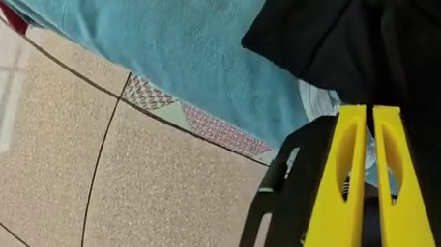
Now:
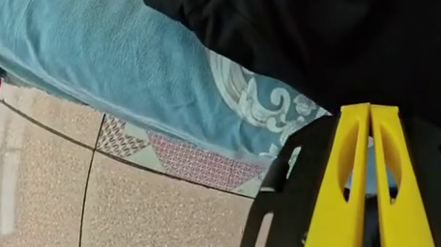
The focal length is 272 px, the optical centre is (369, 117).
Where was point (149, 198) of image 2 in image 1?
[169, 153]
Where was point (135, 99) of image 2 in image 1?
[213, 105]
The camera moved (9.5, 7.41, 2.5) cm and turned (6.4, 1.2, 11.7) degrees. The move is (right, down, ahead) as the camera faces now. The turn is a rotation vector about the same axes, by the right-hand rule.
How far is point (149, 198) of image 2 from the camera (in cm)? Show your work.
Same point in image 1: (169, 153)
Lens distortion: too large to triangulate
Depth by eye: about 74.4 cm
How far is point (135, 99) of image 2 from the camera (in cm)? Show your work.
Same point in image 1: (213, 105)
Lens distortion: too large to triangulate
Depth by eye: about 24.9 cm
